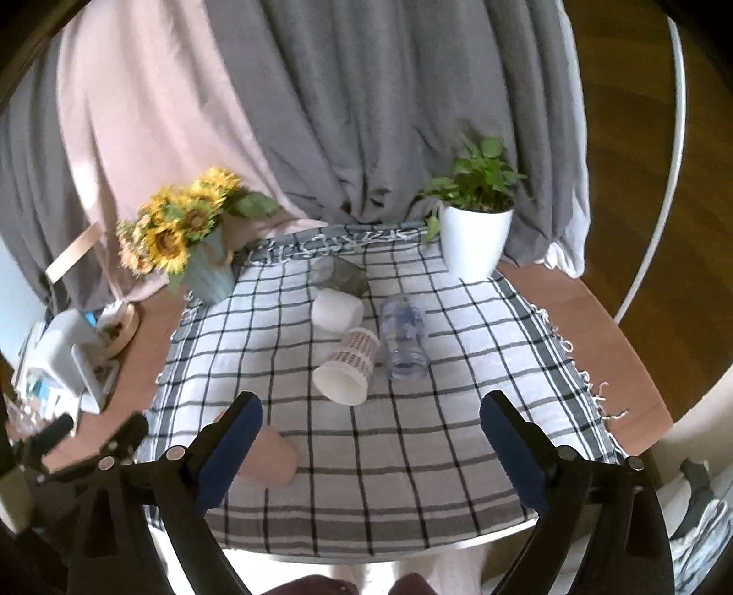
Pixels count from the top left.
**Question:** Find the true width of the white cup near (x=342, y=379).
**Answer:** I'd put it at 6.0 cm.

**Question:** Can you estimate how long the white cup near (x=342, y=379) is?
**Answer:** Best guess, 10.6 cm.

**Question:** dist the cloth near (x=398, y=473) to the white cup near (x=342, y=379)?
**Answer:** It comes to 13.6 cm.

